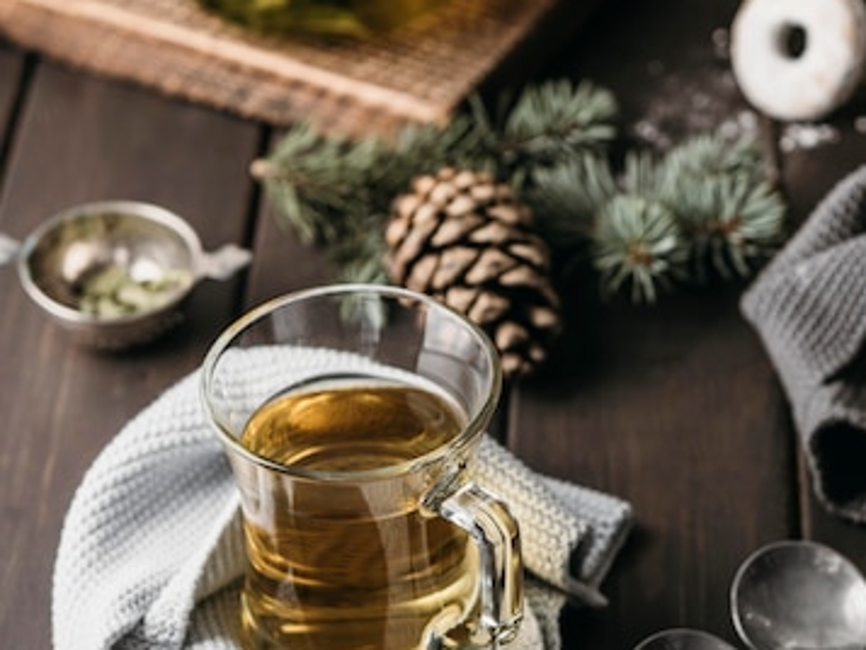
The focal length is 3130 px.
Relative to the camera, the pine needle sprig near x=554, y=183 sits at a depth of 103.6 centimeters.
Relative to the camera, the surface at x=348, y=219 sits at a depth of 103.6 centimeters.
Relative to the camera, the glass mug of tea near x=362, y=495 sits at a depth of 82.3 centimeters.
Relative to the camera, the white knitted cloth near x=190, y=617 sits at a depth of 87.1 centimeters.
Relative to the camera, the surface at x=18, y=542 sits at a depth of 92.5 centimeters.
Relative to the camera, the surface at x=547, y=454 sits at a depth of 95.8 centimeters.
